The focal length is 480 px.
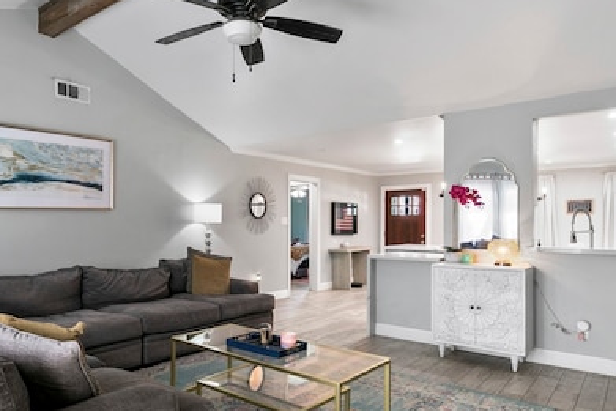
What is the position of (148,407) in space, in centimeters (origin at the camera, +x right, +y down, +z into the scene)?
(-57, 72, 162)

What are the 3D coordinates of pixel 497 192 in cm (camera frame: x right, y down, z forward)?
(168, -10, 466)

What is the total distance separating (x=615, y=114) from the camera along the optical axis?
485cm

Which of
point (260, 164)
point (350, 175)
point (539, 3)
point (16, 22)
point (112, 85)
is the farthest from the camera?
point (350, 175)

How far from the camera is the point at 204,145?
603cm

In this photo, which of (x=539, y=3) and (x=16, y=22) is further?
(x=16, y=22)

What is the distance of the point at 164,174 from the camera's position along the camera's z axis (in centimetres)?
548

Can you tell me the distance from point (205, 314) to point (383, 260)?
2029 mm

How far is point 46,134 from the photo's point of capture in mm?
4268

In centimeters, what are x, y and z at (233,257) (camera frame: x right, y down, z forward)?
(-105, 73, 657)

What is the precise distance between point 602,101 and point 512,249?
4.40ft

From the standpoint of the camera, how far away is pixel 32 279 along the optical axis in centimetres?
380

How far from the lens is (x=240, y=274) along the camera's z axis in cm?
667

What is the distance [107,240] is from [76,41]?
2030 millimetres

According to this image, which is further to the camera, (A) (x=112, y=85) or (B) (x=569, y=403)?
(A) (x=112, y=85)

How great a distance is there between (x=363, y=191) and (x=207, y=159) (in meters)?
4.32

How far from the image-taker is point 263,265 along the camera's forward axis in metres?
7.10

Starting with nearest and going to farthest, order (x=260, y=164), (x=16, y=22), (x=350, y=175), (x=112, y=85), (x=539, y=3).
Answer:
(x=539, y=3) → (x=16, y=22) → (x=112, y=85) → (x=260, y=164) → (x=350, y=175)

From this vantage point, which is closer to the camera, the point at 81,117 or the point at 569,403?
the point at 569,403

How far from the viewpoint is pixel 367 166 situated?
8.90 metres

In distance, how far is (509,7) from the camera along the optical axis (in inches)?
136

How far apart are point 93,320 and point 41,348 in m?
2.23

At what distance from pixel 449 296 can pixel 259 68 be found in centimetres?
274
